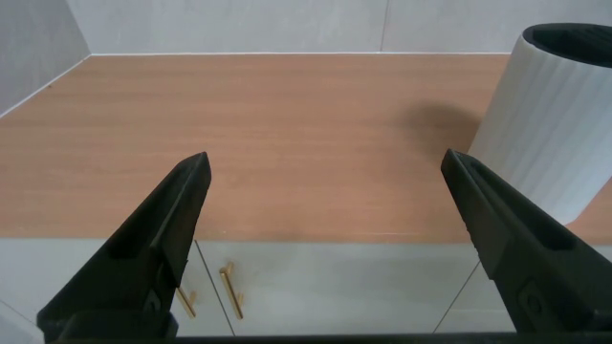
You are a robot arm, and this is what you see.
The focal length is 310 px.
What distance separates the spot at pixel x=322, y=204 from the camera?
about 38.4 centimeters
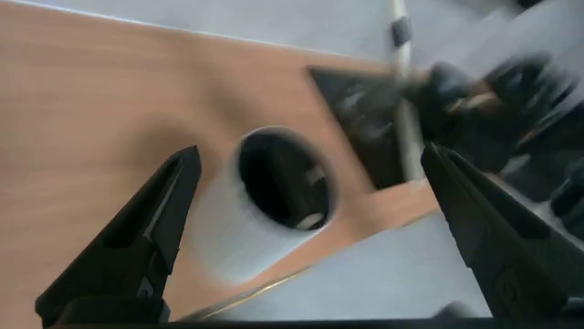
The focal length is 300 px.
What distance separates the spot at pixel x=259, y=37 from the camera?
about 76.5 centimeters
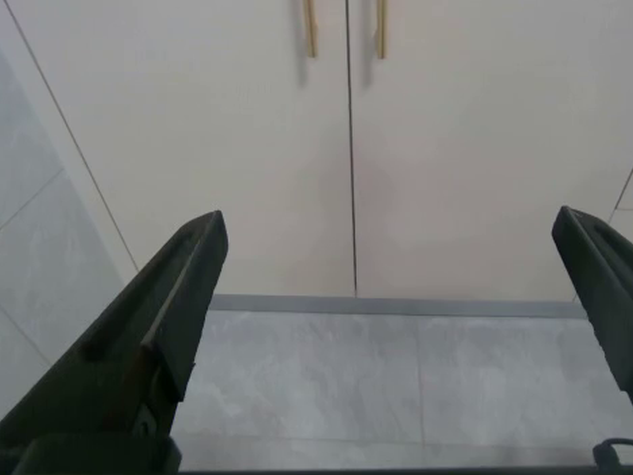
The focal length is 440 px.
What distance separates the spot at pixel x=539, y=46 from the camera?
about 47.4 centimeters
